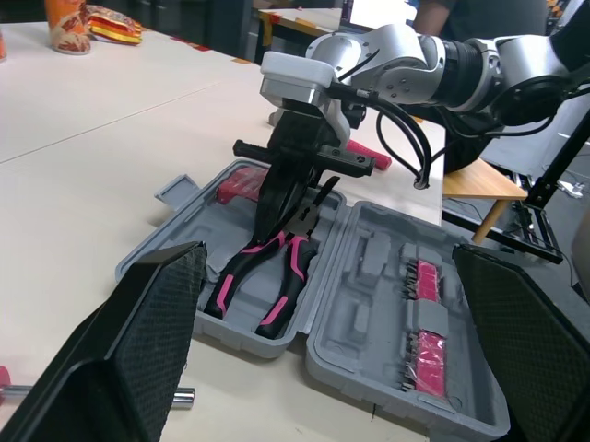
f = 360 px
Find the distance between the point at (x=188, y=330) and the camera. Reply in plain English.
The depth of the point at (x=188, y=330) is 3.5 inches.
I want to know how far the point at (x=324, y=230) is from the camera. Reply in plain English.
Looking through the camera, the point at (x=324, y=230) is about 12.2 inches away.
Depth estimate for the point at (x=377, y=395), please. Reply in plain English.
The camera sees the point at (x=377, y=395) at a depth of 7.8 inches.
